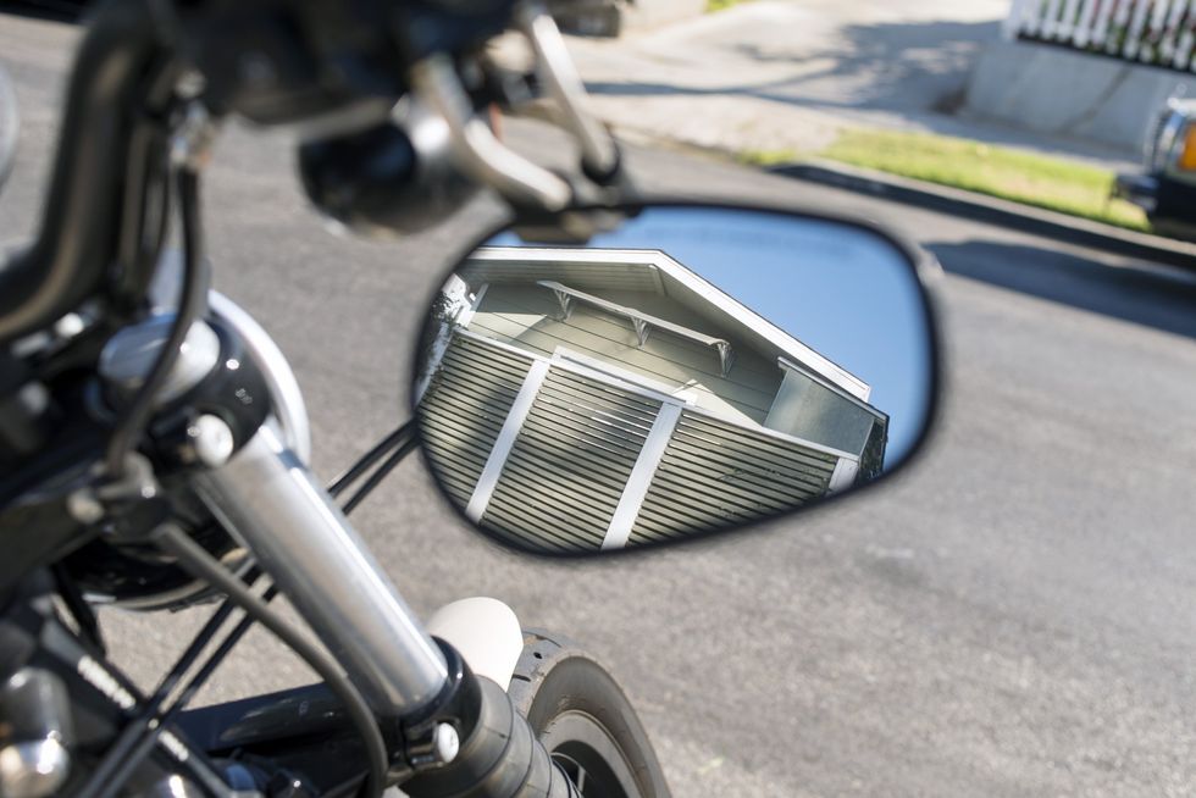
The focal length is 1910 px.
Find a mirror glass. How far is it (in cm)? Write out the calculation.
Location: (669, 375)
Endpoints: (420, 415), (929, 334)
Apparent size = sqrt((929 - 420)^2 + (415 - 334)^2) = 515 px
Real size: about 13.5 cm
Distance from the camera = focal length * real size / apparent size = 1910 * 13.5 / 515 = 50.1 cm
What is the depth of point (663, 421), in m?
0.503
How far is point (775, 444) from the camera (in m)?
0.505
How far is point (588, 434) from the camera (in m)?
0.517
